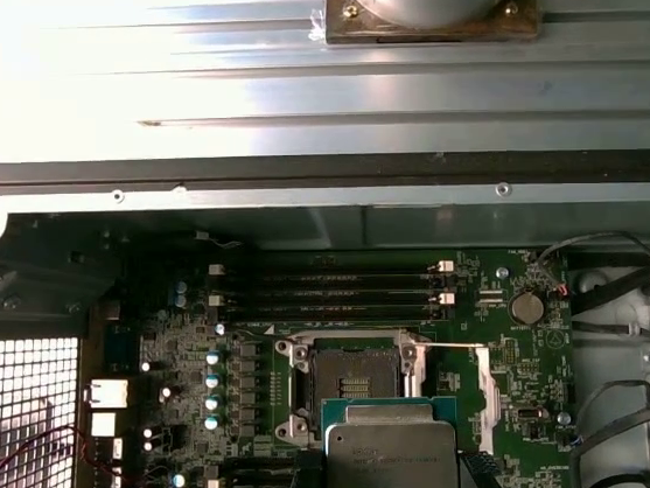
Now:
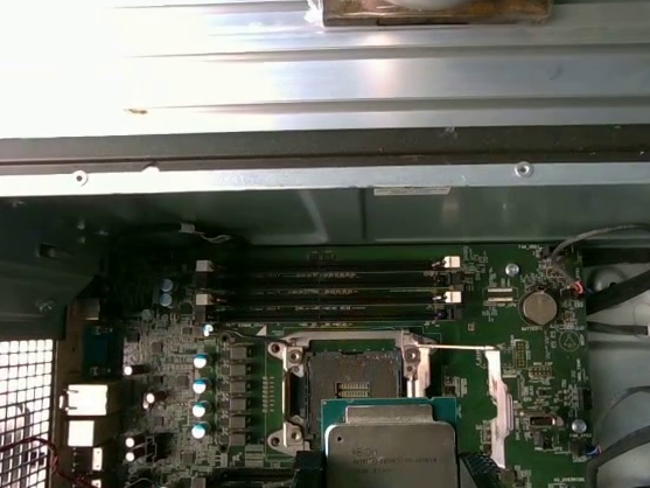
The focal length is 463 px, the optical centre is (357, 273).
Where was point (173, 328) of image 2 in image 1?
[186, 327]
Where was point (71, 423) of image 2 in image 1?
[94, 415]
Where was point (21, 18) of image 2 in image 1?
[43, 36]
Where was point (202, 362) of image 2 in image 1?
[214, 359]
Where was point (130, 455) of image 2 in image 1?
[147, 445]
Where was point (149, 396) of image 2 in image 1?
[165, 390]
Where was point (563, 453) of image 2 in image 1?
[549, 443]
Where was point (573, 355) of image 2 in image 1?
[558, 352]
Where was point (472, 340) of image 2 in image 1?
[465, 338]
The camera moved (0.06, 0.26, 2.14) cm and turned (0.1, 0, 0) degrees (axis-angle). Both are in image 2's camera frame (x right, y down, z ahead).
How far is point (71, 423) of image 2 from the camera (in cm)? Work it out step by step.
Same point in image 1: (94, 415)
Lens distortion: small
Without the rotation = (94, 415) rotated by (-0.1, 0, 0) degrees = (94, 416)
Parallax in x = 94 - 71 = 23 px
Pixels from centre = 94 - 357 = -263 px
Depth = (focal length * move right - pixels from centre * move ahead) / parallax = (463 * 0.06 - (-263) * 2.14) / 23 = (27.78 - (-562.82)) / 23 = 590.6 / 23 = 25.7 cm
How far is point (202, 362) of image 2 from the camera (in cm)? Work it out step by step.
Same point in image 1: (214, 359)
Lens distortion: small
Without the rotation = (214, 359) rotated by (-0.1, 0, 0) degrees = (214, 360)
Parallax in x = 214 - 202 = 12 px
Pixels from centre = 214 - 357 = -143 px
Depth = (focal length * move right - pixels from centre * move ahead) / parallax = (463 * 0.06 - (-143) * 2.14) / 12 = (27.78 - (-306.02)) / 12 = 333.8 / 12 = 27.8 cm
